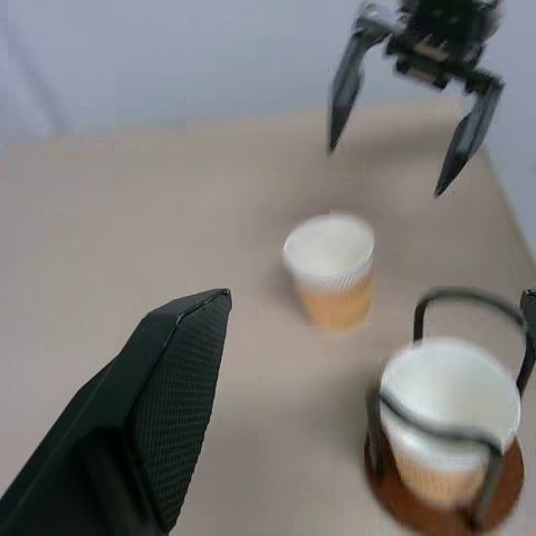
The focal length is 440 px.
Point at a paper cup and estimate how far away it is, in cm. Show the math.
Pixel: (327, 251)
Opposite edges: (328, 214), (328, 327)
Span in the image = 327 - 214 = 113 px
Real span ~ 9.9 cm
Distance = focal length * real span / span in the image = 440 * 9.9 / 113 = 38.5 cm
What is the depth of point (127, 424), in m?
0.058
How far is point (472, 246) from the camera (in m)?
0.453
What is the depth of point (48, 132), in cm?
84.9
